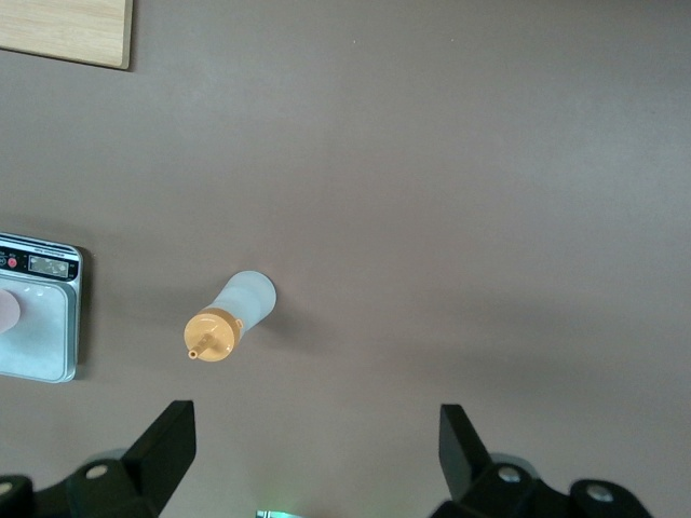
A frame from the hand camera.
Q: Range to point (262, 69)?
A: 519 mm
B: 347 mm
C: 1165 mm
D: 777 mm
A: A
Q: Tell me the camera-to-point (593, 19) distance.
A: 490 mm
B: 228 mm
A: A
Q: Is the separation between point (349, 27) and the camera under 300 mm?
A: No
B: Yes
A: A
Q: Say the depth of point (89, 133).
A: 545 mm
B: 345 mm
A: A
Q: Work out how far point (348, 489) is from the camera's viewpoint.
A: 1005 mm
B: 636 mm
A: B
